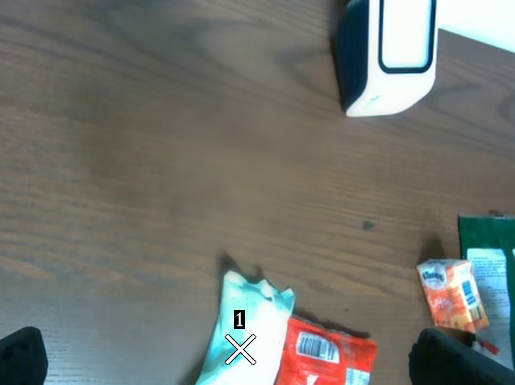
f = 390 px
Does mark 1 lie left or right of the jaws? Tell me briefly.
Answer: Right, that's it.
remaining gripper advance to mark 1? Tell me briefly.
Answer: 0.181 metres along the approach axis.
